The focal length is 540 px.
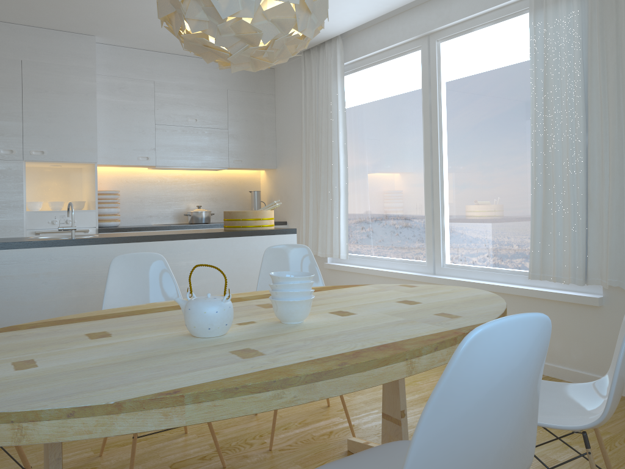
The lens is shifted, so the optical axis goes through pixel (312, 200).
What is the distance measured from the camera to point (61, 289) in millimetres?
3061

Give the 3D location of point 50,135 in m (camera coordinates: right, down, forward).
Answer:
(-2.27, -0.56, 4.68)

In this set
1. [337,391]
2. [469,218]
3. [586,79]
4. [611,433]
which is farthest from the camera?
[469,218]

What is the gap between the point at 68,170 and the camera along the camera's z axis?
5.30 m

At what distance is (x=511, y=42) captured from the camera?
12.3ft

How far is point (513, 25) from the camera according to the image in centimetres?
372

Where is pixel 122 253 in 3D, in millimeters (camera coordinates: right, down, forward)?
(-1146, 318, 3255)

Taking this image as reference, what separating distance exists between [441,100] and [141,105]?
9.59ft

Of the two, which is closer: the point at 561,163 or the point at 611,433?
the point at 611,433

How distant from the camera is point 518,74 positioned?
12.1ft

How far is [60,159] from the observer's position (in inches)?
186

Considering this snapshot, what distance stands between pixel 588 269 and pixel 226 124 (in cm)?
392

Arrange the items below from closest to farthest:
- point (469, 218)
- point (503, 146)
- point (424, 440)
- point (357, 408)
1. point (424, 440)
2. point (357, 408)
3. point (503, 146)
4. point (469, 218)

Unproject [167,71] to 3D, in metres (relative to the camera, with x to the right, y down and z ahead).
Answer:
(-1.47, -1.31, 5.50)

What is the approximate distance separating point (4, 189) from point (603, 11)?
454cm

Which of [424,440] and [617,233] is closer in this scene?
[424,440]

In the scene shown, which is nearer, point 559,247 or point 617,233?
point 617,233

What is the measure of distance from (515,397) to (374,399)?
7.25 ft

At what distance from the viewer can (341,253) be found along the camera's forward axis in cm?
504

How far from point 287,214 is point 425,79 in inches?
91.7

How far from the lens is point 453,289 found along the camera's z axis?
7.80 feet

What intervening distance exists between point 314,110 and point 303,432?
347cm

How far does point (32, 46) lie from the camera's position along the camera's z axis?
4.62 m
